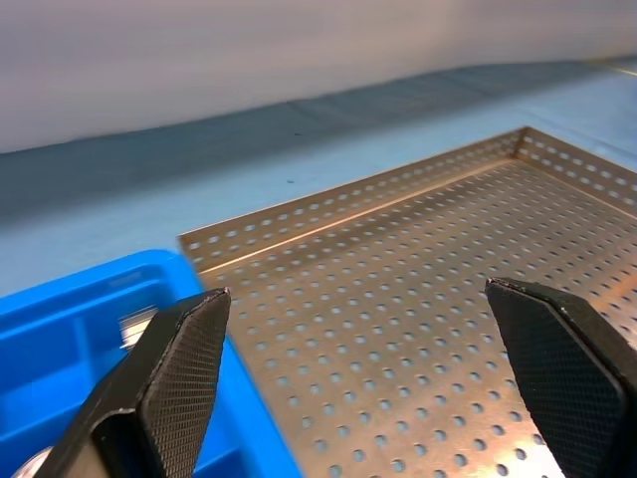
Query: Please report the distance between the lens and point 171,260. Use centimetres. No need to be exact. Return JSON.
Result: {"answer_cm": 26}
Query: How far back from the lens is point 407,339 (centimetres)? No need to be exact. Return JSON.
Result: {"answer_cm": 27}
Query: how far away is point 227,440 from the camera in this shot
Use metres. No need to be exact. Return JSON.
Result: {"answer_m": 0.19}
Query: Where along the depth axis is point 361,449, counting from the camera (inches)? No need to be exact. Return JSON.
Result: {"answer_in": 8}
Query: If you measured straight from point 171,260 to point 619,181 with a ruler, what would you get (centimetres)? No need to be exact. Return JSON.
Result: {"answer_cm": 43}
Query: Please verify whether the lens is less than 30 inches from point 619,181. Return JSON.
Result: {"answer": true}
